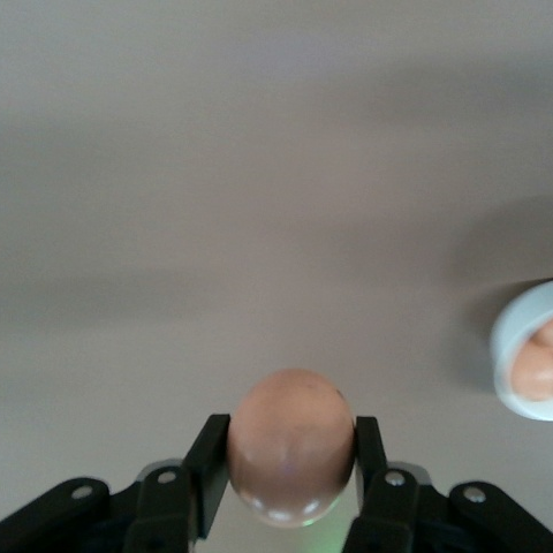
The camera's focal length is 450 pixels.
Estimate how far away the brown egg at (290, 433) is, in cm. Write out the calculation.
Actual size ≈ 4.9 cm
Edge pixels: (285, 526), (295, 369)
Size in the image = √((295 − 285)² + (526 − 369)²) = 157 px
Distance from the camera = focal length × actual size ÷ size in the image = 450 × 4.9 ÷ 157 = 14.0 cm
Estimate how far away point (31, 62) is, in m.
0.250
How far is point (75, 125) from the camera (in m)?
0.268
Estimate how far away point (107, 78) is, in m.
0.256
